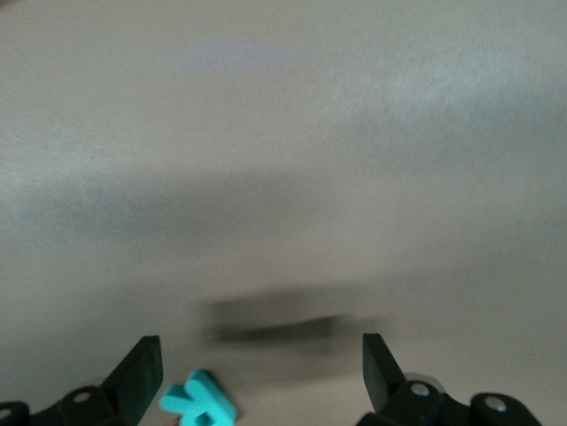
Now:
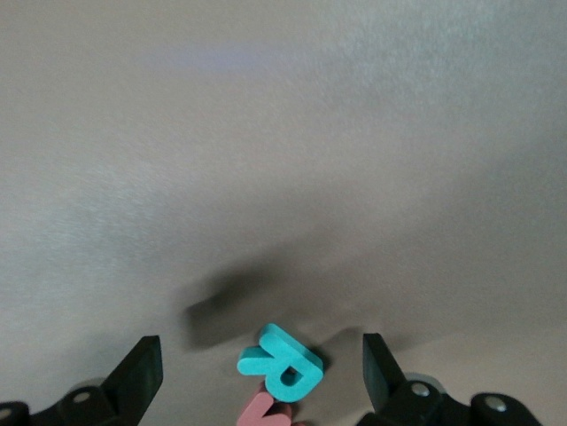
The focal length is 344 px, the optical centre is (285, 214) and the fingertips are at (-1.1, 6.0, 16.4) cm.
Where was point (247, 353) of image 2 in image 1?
[172, 392]
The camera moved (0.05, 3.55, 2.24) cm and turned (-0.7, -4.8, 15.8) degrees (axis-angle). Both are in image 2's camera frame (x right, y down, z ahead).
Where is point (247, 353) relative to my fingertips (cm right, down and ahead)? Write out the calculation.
Match in image 1: (172, 392)
Lens distortion: small
Without the rotation = (172, 392) rotated by (0.7, 4.8, -15.8) degrees = (254, 403)
Shift in y = 403 − 353 = 50 px
Pixels from centre = 403 − 214 = 189 px
Depth = (focal length × move down − pixels from centre × move ahead) ÷ shift = (344 × 3.55 − 189 × 2.24) ÷ 50 = (1221.2 − 423.36) ÷ 50 = 797.84 ÷ 50 = 16.0 cm
Right of the camera = (x − centre x) × depth ÷ focal length = (247 − 285) × 16.0 ÷ 344 = -1.8 cm
Down from the camera = (y − centre y) × depth ÷ focal length = (353 − 214) × 16.0 ÷ 344 = 6.5 cm
Offset = (right, down, depth) − fingertips = (-1.8, 6.5, 16.0) − (-1.1, 6.0, 16.4) = (-0.7, 0.5, -0.4) cm
If I closed now, would that point be between the fingertips? yes
